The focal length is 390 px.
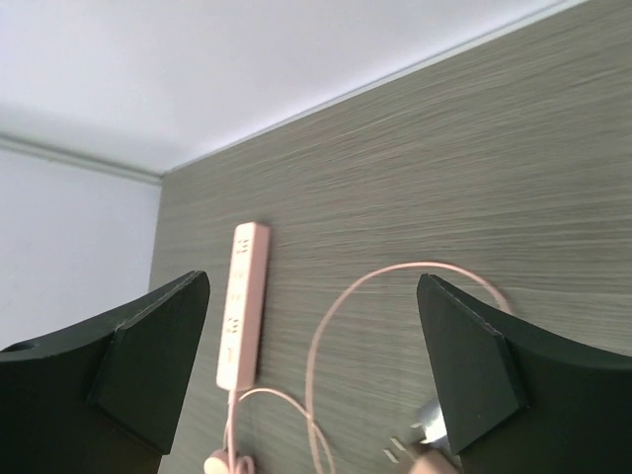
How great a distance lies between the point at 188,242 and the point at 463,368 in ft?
2.071

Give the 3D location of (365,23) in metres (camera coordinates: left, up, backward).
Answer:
(-0.041, 0.180, -0.324)

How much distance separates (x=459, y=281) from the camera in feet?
0.994

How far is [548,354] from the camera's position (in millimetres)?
72

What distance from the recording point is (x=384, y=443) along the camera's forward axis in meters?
0.329

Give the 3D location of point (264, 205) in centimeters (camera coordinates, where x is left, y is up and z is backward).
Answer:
(7.1, 4.1, -51.8)

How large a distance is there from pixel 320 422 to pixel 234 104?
0.389 meters

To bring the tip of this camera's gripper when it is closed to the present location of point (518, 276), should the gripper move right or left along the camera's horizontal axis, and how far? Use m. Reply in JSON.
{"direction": "right", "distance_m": 0.145}

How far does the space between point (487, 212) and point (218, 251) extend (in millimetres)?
409

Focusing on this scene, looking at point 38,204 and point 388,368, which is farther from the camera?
point 38,204

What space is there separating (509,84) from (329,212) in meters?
0.207

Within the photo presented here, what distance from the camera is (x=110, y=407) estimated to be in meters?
0.082

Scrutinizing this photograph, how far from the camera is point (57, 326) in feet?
2.333

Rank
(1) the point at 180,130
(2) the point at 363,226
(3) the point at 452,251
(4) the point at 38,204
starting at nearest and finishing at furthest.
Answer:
(3) the point at 452,251 → (2) the point at 363,226 → (1) the point at 180,130 → (4) the point at 38,204

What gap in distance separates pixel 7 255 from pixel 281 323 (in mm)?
546

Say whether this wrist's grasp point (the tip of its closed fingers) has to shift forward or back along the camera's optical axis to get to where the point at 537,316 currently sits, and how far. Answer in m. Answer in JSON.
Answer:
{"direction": "forward", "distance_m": 0.110}

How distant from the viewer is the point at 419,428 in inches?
12.16

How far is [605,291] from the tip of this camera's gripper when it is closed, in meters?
0.199

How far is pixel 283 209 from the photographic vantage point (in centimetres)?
48.5

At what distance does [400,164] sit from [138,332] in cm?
30.9

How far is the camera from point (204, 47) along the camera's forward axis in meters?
0.377

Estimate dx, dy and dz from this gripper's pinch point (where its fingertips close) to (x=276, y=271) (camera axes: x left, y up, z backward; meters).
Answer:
(0.047, -0.024, -0.327)

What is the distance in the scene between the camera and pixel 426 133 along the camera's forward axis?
0.347 metres

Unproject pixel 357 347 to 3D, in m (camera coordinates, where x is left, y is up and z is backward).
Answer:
(-0.038, -0.105, -0.366)

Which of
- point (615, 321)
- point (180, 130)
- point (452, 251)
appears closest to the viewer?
point (615, 321)

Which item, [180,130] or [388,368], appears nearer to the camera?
[388,368]

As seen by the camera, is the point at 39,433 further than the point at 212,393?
No
